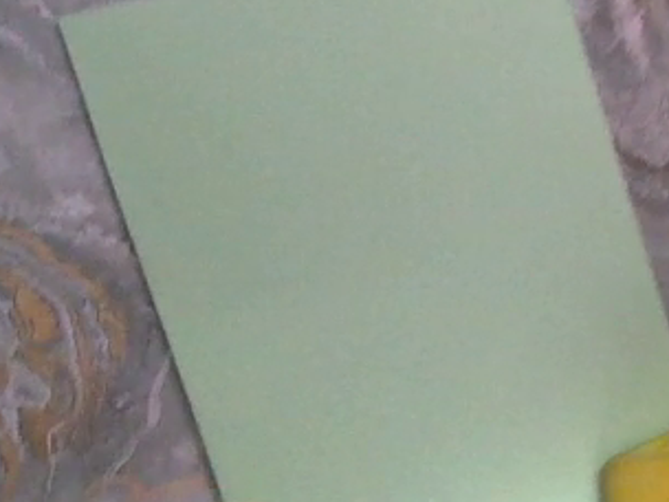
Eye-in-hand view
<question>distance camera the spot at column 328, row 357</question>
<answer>about 17.8 centimetres</answer>
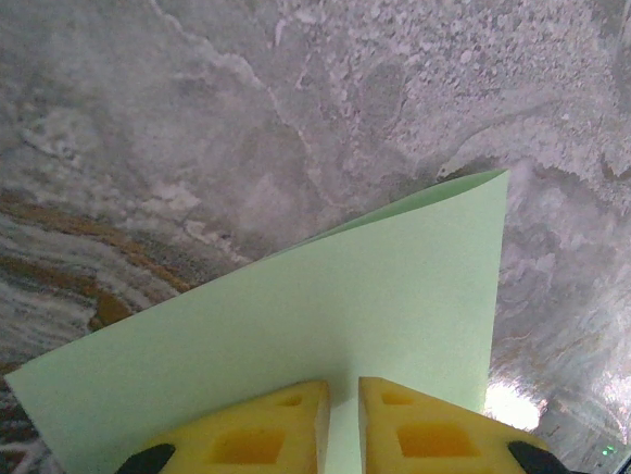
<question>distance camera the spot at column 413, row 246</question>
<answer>about 9.7 centimetres</answer>
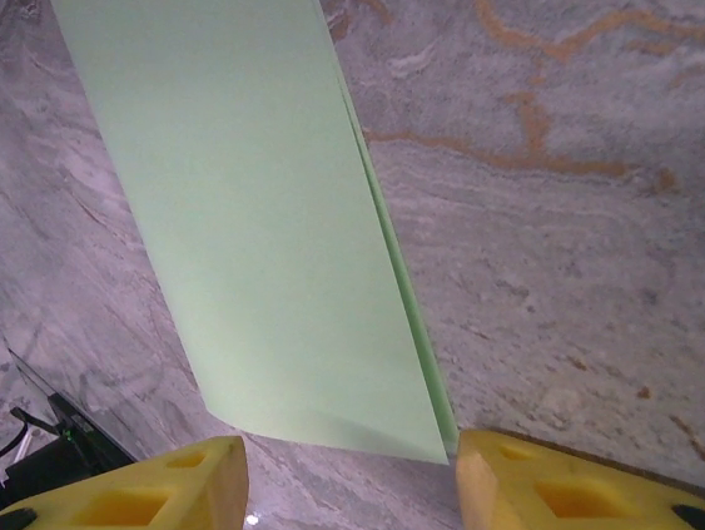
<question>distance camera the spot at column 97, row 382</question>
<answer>about 33.1 centimetres</answer>
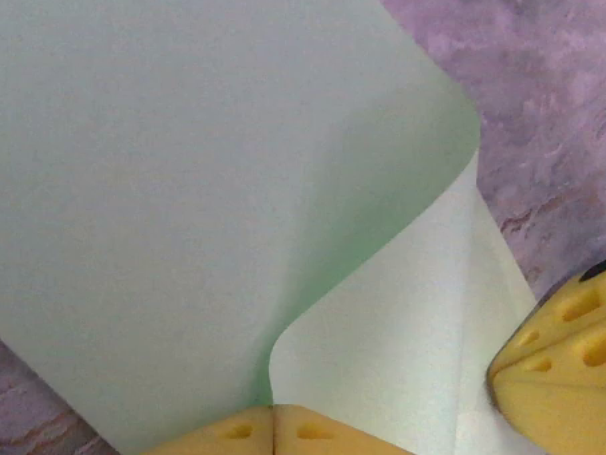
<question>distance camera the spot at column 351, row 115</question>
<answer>about 10.8 centimetres</answer>
